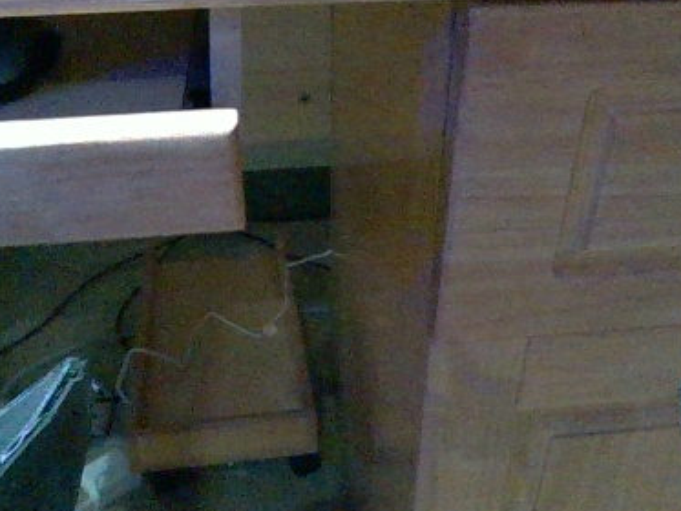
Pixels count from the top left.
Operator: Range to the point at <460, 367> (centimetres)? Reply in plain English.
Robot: Around 44.4 centimeters.
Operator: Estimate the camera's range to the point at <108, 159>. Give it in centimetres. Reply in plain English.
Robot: Looks like 26.7 centimeters.
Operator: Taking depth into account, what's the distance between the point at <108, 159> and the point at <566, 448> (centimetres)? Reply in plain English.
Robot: I get 37.2 centimeters.
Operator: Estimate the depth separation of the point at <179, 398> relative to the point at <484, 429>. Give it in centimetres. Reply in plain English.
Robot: The gap is 53.1 centimeters.
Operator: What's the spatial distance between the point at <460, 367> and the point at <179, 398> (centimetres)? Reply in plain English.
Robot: Looks like 65.3 centimeters.
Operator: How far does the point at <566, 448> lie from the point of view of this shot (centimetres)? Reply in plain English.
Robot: Roughly 49.9 centimeters from the viewpoint.
